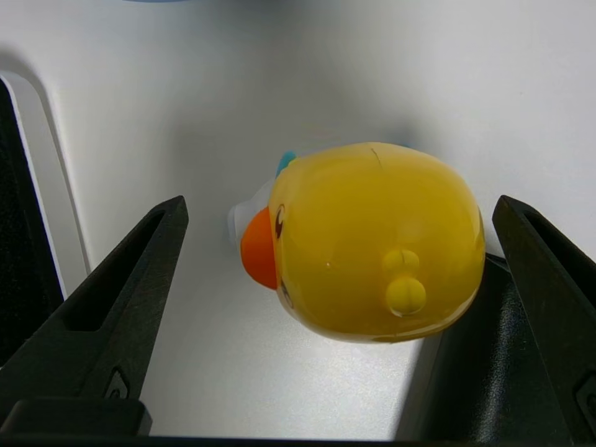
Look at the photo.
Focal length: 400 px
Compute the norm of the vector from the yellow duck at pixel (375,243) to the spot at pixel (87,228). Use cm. 16.8 centimetres.
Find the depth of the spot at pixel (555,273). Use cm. 8.4 centimetres.
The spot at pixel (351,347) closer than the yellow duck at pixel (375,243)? No.
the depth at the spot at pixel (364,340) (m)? 0.092 metres.
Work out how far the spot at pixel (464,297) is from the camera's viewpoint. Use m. 0.085 metres.
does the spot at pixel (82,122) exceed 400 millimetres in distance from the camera No.
